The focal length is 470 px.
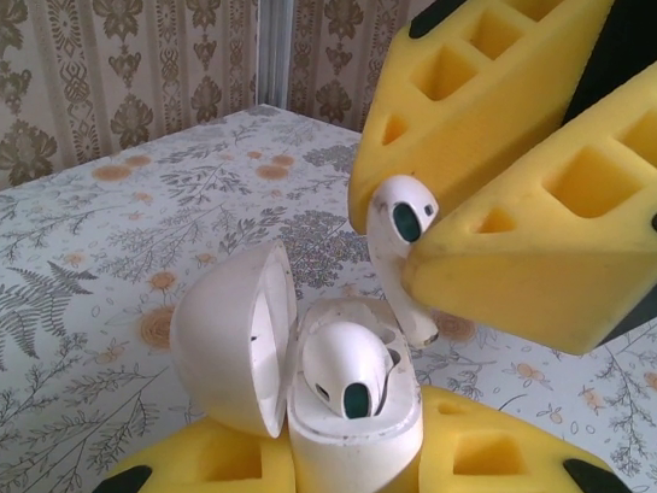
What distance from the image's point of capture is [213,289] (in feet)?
0.233

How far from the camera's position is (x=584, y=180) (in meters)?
0.072

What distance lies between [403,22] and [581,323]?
69.9 cm

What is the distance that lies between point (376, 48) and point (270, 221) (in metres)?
0.388

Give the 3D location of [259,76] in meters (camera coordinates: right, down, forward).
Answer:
(-0.118, -0.293, 0.809)

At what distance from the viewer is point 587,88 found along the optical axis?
0.100 metres

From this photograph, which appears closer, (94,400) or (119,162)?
(94,400)

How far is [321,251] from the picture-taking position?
1.488ft

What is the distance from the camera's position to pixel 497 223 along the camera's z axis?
0.234 ft

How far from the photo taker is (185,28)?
63.3cm

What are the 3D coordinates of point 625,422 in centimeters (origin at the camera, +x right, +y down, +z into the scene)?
(20.7, 12.3, 31.8)

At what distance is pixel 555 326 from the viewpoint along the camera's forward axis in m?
0.078

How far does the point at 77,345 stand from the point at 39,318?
1.67 inches

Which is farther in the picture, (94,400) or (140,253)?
(140,253)

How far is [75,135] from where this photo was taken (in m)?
0.547

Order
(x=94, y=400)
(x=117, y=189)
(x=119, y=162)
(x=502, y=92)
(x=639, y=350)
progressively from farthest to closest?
(x=119, y=162) > (x=117, y=189) > (x=639, y=350) > (x=94, y=400) > (x=502, y=92)

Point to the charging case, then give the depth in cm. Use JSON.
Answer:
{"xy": [350, 438], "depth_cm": 6.2}

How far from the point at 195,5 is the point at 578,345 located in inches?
27.23
